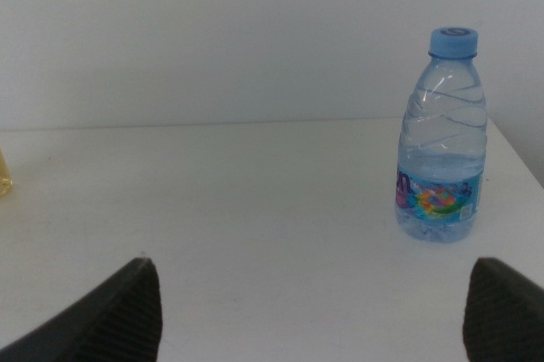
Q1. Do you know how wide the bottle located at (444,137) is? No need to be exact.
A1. Something like 6 cm.

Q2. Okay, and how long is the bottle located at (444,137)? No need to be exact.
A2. About 16 cm, I think.

